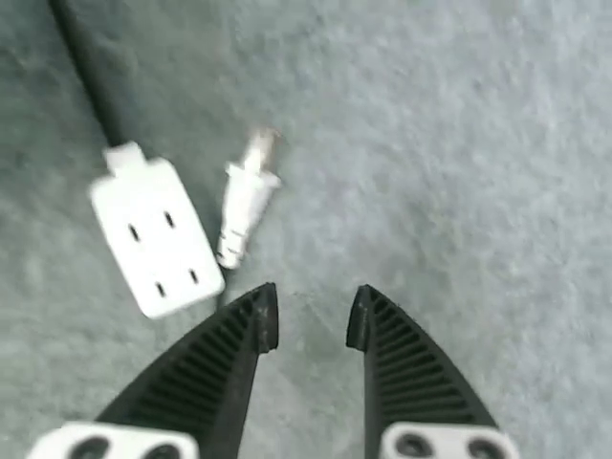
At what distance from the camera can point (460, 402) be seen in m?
0.086

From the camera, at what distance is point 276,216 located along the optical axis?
17.9 centimetres

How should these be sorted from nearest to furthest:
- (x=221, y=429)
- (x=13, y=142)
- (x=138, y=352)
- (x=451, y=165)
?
1. (x=221, y=429)
2. (x=13, y=142)
3. (x=138, y=352)
4. (x=451, y=165)

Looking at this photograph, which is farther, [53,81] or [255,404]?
[255,404]

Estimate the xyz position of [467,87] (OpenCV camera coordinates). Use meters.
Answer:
(0.069, -0.065, 0.198)

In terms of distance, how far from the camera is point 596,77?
220 millimetres

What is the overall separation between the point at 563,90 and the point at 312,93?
0.131 m

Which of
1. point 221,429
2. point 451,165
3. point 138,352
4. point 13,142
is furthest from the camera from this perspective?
point 451,165

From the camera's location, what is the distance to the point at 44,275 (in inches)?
6.18

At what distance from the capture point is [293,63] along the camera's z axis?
0.172 metres

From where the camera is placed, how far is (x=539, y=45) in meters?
0.207

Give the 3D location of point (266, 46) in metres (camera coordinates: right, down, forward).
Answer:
(-0.019, -0.071, 0.168)

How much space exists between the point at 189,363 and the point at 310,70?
0.414 ft

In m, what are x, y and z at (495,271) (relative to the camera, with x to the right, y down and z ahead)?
(0.091, 0.021, 0.219)

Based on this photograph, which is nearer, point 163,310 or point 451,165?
point 163,310

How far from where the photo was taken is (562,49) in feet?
0.694

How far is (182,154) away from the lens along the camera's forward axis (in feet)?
0.540

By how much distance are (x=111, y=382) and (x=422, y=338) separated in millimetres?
128

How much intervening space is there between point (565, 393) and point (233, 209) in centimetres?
21.5

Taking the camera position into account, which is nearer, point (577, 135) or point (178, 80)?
point (178, 80)

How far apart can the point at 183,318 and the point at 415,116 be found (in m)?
0.132

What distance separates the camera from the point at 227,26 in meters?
0.163

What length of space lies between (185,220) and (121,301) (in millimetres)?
46
